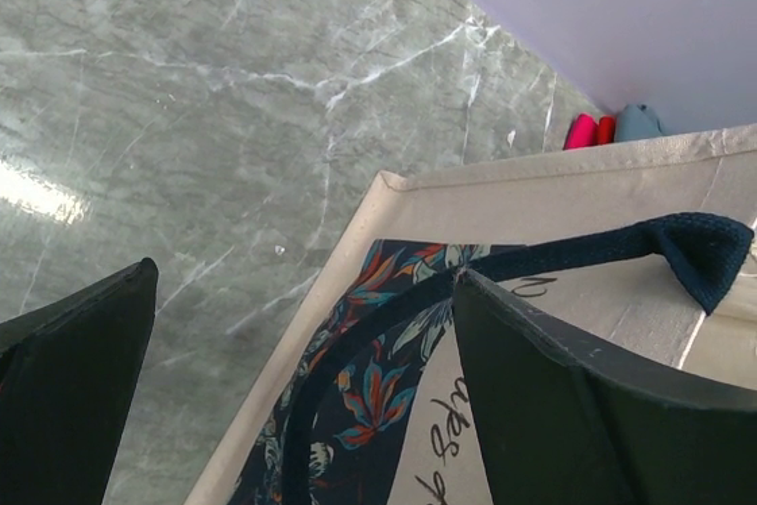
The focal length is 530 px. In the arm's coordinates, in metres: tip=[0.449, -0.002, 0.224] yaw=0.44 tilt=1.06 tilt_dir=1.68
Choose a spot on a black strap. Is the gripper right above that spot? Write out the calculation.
Black strap: at (705, 246)
Going straight down, the gripper lands at: (146, 267)
Error right in the image ≈ 0.119 m
Error up in the image ≈ 0.011 m
Image right, in the arm's axes = (cos(yaw), sin(yaw)) = (cos(0.44), sin(0.44)) = (0.905, 0.426)
Image up, in the arm's axes = (-sin(yaw), cos(yaw)) = (-0.426, 0.905)
Move = error right × image right + error up × image up = 0.119 × (0.905, 0.426) + 0.011 × (-0.426, 0.905) = (0.103, 0.061) m
Target = tip + move = (0.449, -0.002) + (0.103, 0.061) = (0.552, 0.059) m
Length of the move = √(0.103² + 0.061²) = 0.120 m
Lined up (within 0.02 m)? 0.120 ≥ 0.02, so no
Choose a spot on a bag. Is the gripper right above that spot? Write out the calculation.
Bag: at (327, 469)
Going straight down, the gripper lands at: (146, 267)
Error right in the image ≈ 0.067 m
Error up in the image ≈ -0.097 m
Image right, in the arm's axes = (cos(yaw), sin(yaw)) = (cos(0.44), sin(0.44)) = (0.905, 0.426)
Image up, in the arm's axes = (-sin(yaw), cos(yaw)) = (-0.426, 0.905)
Move = error right × image right + error up × image up = 0.067 × (0.905, 0.426) + (-0.097) × (-0.426, 0.905) = (0.102, -0.059) m
Target = tip + move = (0.449, -0.002) + (0.102, -0.059) = (0.551, -0.061) m
Length of the move = √(0.102² + (-0.059)²) = 0.118 m
Lined up (within 0.02 m)? 0.118 ≥ 0.02, so no
